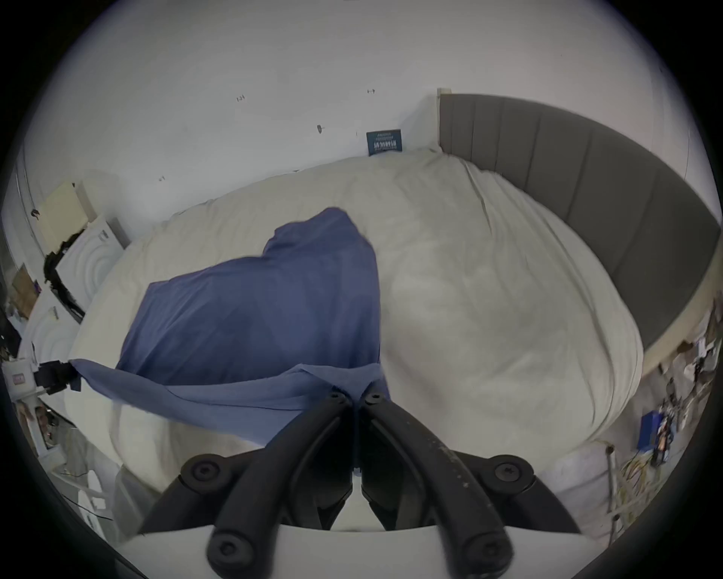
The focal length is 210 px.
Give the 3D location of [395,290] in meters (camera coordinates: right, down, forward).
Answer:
(0.053, 0.000, 0.333)

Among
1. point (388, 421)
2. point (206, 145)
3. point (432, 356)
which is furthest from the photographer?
point (206, 145)

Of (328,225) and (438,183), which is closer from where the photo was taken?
(328,225)

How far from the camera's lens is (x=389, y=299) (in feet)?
1.06

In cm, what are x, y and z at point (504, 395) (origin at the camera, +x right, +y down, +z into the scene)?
(18.0, 13.2, 20.9)

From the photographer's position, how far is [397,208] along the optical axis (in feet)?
1.60

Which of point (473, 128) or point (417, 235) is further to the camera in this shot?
point (473, 128)

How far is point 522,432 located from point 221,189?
1421mm

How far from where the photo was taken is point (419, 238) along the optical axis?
405 mm

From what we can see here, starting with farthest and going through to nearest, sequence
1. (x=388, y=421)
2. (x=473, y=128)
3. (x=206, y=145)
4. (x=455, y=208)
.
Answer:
(x=206, y=145) > (x=473, y=128) > (x=455, y=208) > (x=388, y=421)

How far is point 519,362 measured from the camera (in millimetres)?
230

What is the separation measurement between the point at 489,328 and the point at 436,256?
0.524 ft

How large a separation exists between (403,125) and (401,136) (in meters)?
0.06

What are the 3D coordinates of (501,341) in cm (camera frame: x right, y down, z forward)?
(19.7, 7.3, 25.6)

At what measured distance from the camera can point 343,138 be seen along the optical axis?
88.0 centimetres

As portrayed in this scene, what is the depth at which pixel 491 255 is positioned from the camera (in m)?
0.35

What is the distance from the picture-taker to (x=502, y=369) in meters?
0.23

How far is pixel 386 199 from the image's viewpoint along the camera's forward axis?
525mm

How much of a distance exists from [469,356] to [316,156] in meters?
1.08

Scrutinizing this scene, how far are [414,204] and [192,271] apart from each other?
0.60 m

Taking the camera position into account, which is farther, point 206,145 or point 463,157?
point 206,145

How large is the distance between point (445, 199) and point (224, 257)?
57.9 centimetres

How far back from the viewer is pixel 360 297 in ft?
0.99
